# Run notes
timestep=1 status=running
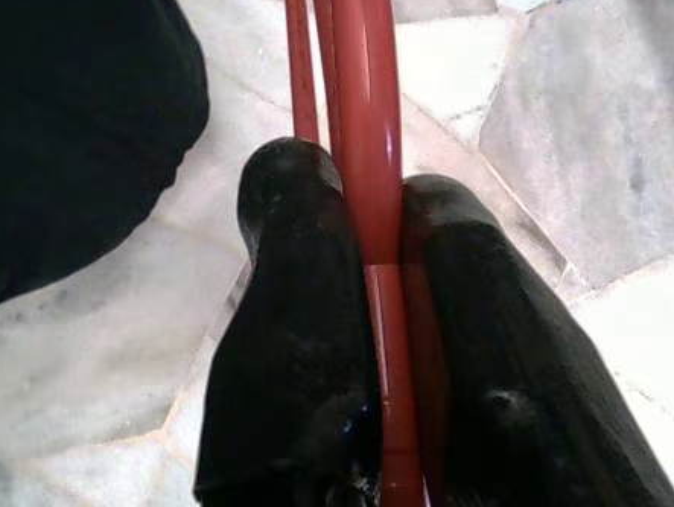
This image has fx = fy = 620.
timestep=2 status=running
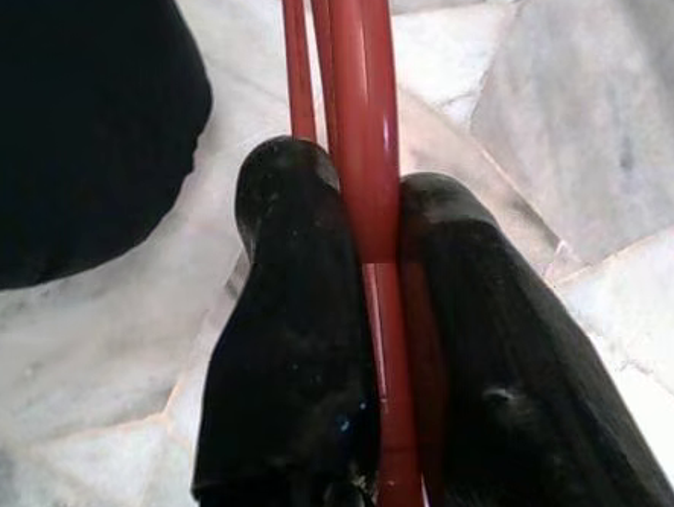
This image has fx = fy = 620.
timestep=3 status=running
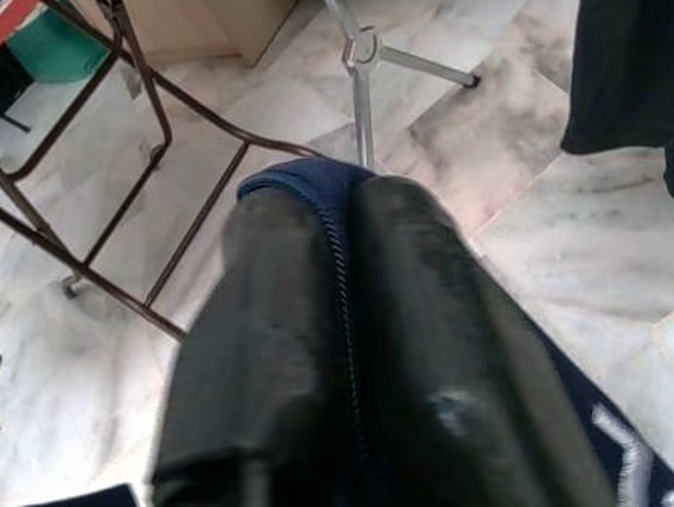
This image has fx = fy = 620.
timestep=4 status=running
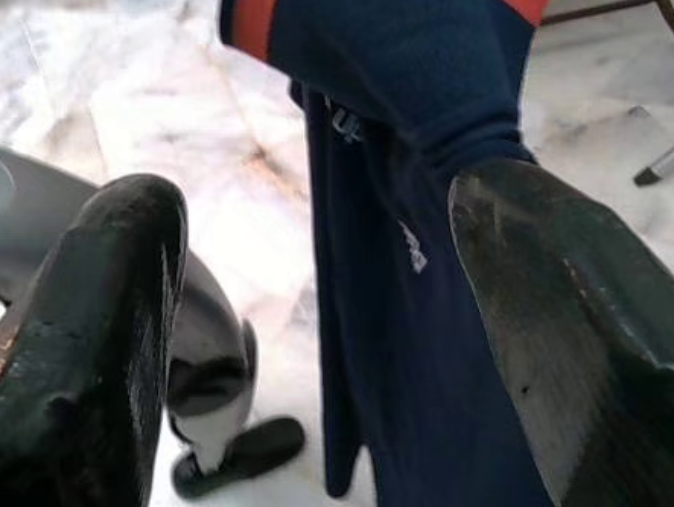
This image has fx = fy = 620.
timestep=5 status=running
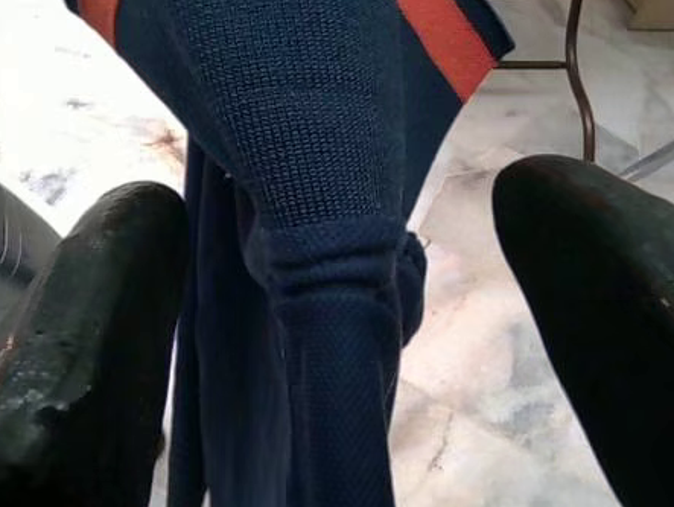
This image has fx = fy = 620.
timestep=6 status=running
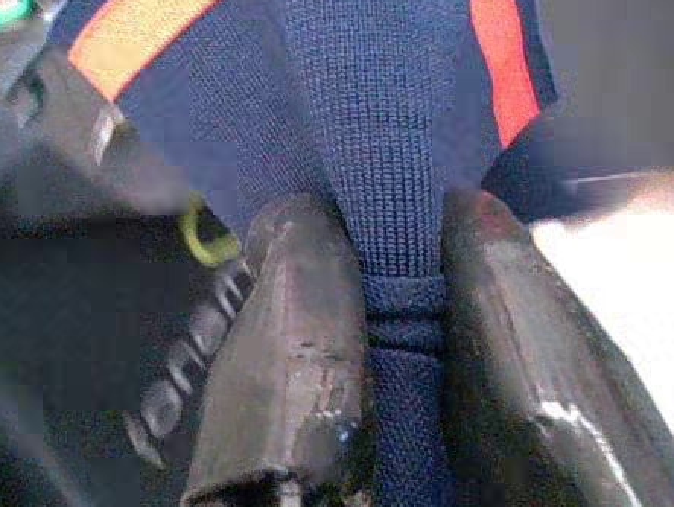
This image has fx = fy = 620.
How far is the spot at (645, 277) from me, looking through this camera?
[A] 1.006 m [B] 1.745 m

A

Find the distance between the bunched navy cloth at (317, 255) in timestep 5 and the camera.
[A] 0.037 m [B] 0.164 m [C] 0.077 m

C

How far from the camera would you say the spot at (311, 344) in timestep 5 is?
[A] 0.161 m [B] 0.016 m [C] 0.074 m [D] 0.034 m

C

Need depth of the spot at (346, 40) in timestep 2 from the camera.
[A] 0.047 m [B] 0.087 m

B

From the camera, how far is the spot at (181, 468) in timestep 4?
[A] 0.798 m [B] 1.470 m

A

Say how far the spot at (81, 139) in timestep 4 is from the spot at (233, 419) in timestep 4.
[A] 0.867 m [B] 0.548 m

A

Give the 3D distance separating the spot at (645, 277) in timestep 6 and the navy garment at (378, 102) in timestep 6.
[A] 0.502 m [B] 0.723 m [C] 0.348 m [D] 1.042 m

D

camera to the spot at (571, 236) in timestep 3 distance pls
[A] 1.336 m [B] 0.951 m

B

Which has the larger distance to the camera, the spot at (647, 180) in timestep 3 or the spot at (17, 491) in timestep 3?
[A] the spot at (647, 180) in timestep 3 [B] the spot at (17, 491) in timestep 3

B

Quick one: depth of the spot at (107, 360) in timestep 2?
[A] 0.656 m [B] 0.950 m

A

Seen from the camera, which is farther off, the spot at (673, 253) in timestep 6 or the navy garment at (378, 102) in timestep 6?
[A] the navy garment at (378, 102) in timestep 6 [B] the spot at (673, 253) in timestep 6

B

